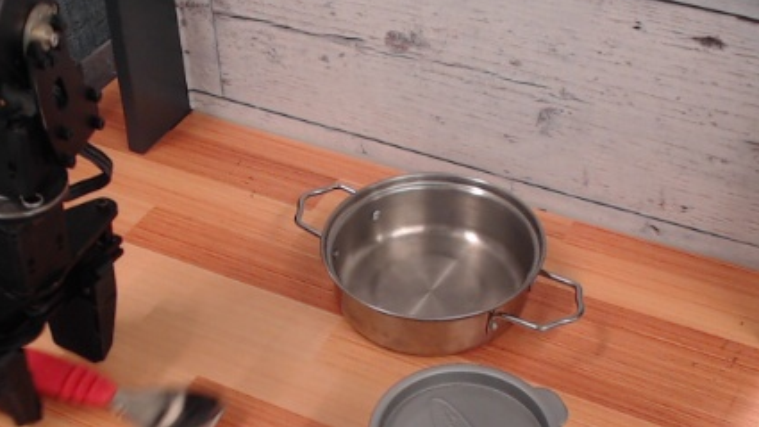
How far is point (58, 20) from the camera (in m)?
0.351
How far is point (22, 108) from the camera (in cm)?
36.7
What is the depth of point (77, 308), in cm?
46.9
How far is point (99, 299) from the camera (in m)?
0.458
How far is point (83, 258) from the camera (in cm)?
45.0
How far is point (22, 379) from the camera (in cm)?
43.0
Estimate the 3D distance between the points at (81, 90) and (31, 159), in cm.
3.1
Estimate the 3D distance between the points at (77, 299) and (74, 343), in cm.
3.1
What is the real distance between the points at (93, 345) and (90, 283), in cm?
3.8
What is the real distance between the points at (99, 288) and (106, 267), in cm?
0.9
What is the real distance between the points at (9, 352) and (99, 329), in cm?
5.9
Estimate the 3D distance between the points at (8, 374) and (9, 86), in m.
0.111
